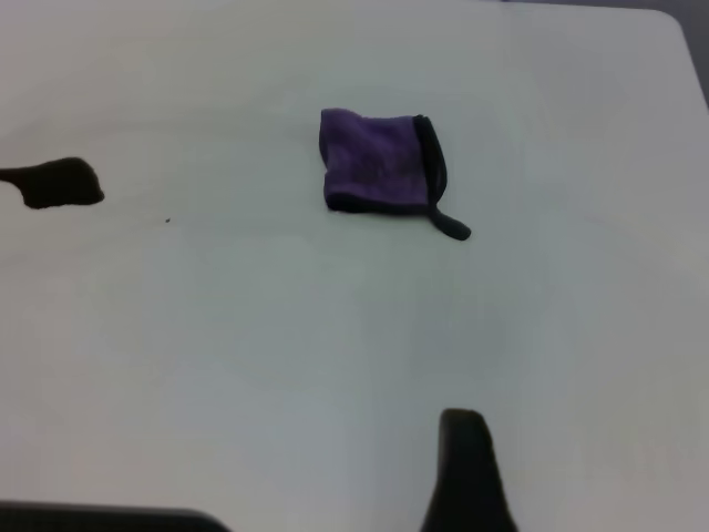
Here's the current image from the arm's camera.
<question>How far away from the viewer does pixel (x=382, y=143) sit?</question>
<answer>Approximately 626 mm</answer>
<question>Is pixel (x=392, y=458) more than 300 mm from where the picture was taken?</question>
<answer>Yes</answer>
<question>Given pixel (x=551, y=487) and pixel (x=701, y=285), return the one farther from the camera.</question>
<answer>Pixel (x=701, y=285)</answer>
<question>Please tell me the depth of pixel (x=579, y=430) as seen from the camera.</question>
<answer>Approximately 497 mm</answer>
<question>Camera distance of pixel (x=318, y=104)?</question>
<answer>Approximately 669 mm</answer>
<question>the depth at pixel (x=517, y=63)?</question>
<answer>Approximately 705 mm</answer>
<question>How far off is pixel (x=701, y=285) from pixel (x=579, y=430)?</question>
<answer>Approximately 176 mm</answer>
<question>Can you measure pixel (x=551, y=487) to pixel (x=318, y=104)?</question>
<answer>Approximately 409 mm</answer>
